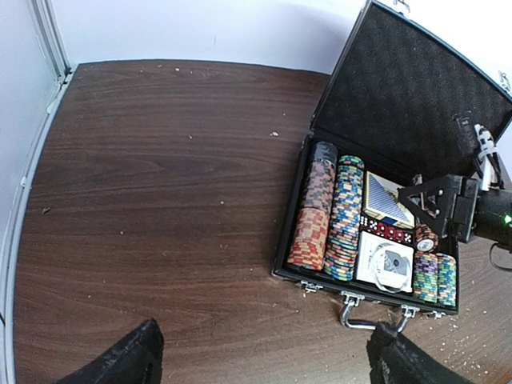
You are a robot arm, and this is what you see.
From the fingertips, the distance to the handle located at <353, 299> comes to 24 cm.
Measured along the approach axis, the fingertips are short of the chrome latch located at <310, 287> by 15 cm.
With respect to the gripper tips, the lateral displacement of the black case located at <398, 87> is 18 cm right.
For the fingers to line up with the chrome latch located at <310, 287>, the hand should shift 5 cm right.
The camera depth at the black case is 32 cm.
